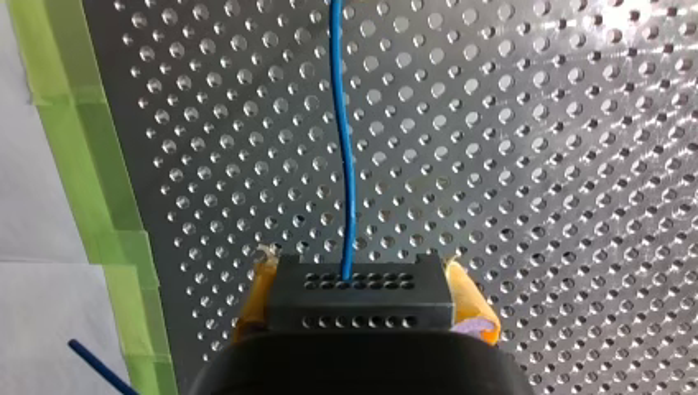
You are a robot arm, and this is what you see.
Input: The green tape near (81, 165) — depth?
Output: 34.5 cm.
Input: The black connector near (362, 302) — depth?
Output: 10.4 cm.
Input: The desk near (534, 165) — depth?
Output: 31.7 cm.
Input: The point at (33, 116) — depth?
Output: 33.5 cm.
